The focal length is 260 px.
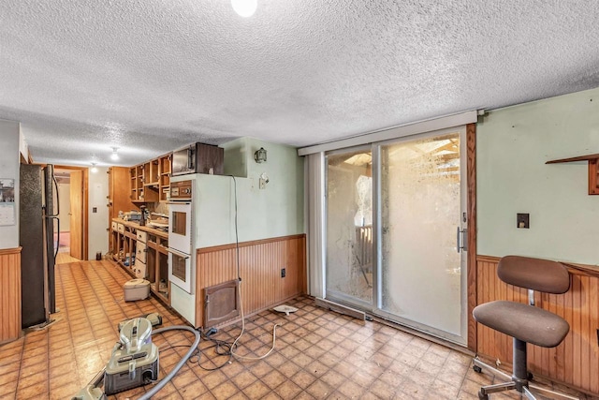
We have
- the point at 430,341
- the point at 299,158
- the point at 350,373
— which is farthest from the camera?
the point at 299,158

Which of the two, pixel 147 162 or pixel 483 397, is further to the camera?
pixel 147 162

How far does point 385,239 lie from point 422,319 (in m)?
0.90

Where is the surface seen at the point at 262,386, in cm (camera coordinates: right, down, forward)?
(-27, 138, 191)

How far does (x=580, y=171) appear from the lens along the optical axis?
6.13 feet

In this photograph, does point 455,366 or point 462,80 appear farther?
point 455,366

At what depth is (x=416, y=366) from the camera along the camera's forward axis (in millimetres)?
2135

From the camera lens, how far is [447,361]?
2.21m

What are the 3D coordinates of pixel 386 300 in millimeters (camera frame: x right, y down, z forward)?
(1004, 1162, 2988)

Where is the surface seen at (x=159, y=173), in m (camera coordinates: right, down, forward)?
(-2.26, -0.42, 4.15)

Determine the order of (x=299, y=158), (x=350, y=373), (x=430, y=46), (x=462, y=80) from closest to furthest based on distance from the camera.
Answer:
(x=430, y=46)
(x=462, y=80)
(x=350, y=373)
(x=299, y=158)

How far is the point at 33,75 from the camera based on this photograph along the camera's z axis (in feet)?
5.22

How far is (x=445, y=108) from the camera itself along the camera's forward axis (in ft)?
7.25

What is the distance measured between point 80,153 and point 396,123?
482 centimetres

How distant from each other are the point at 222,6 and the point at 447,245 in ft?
8.63

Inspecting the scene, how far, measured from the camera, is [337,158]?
3529 millimetres

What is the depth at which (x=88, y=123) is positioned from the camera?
2.60 metres

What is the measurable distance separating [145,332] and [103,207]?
5158mm

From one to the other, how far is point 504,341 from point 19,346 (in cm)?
432

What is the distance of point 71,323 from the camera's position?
9.21 ft

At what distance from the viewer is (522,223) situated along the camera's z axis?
2086 millimetres

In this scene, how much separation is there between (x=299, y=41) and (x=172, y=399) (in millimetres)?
2361

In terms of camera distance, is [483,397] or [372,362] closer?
[483,397]
